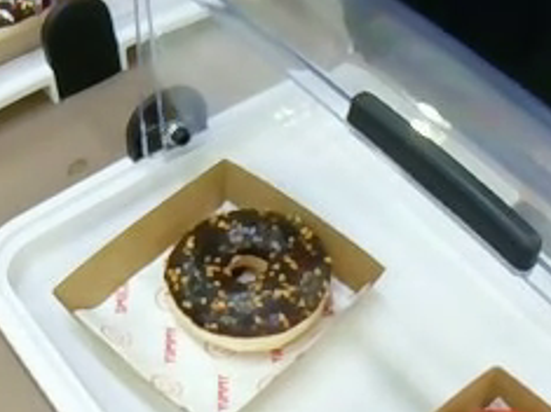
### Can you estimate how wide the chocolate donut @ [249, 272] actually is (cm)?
~9.1 centimeters

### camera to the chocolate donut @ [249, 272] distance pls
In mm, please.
~478 millimeters

